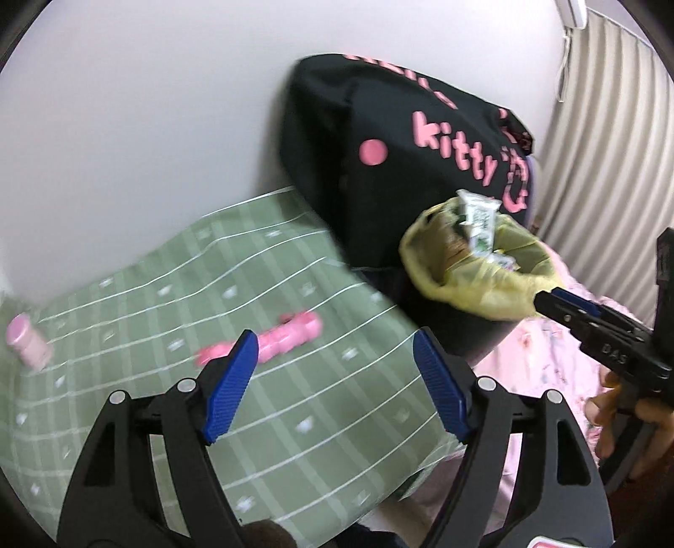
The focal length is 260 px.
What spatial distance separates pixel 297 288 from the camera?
32.8cm

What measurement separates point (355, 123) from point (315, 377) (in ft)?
1.024

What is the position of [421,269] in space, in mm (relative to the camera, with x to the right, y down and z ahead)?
(121, -2, 347)

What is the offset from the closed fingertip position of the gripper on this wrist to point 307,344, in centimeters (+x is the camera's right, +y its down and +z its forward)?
(-3.3, 5.5, 17.3)

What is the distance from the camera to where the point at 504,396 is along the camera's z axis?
63 mm

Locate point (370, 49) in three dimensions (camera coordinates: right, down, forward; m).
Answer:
(0.060, -0.370, 0.313)

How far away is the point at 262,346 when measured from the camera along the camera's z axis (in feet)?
0.871

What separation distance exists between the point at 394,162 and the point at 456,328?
26.8 cm

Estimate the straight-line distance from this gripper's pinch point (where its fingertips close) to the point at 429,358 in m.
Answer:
0.051

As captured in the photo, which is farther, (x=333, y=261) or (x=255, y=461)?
(x=333, y=261)

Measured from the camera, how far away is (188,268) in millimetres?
331

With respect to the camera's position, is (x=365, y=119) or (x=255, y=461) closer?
(x=255, y=461)

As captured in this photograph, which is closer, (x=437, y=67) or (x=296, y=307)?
(x=296, y=307)

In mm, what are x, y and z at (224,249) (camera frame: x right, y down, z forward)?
(-150, -29, 332)

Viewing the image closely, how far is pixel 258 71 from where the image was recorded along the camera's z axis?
0.259 metres

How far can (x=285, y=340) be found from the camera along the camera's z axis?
280 mm

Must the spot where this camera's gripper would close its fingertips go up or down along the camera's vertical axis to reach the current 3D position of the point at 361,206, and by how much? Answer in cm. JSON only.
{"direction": "up", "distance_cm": 12.2}

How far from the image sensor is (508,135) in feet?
2.236

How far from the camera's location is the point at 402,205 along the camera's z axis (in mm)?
375

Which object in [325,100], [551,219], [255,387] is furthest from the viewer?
[551,219]

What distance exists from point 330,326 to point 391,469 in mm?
187

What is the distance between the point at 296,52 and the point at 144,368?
1.490 ft

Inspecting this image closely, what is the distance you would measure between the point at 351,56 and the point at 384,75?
6.0 cm

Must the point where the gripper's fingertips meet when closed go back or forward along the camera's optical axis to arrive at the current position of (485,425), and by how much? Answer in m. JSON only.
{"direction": "back", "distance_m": 0.077}

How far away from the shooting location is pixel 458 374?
8.0 cm

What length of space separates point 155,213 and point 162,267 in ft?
0.265

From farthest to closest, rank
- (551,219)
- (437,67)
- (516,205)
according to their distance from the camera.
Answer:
(551,219) → (516,205) → (437,67)
